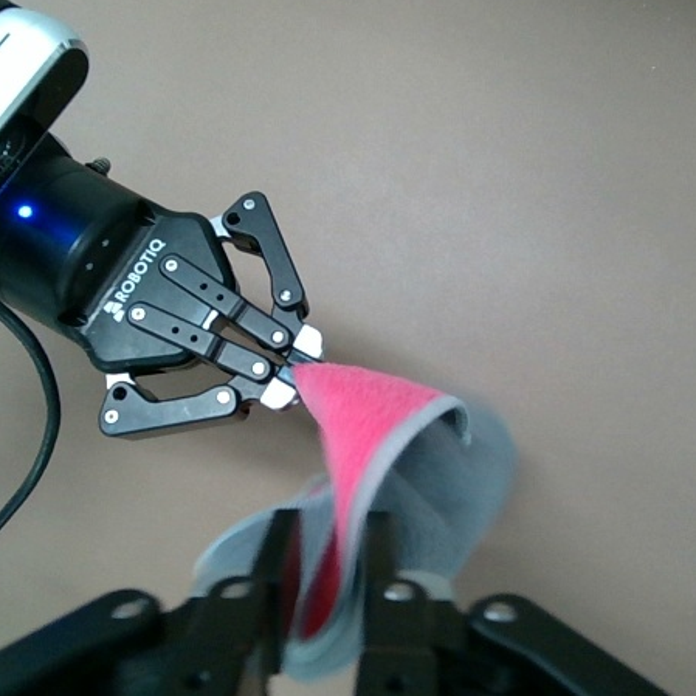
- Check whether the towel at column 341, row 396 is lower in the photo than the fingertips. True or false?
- false
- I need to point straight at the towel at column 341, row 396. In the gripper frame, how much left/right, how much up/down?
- right 1 mm, up 37 mm
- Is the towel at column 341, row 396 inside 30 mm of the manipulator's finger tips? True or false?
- false
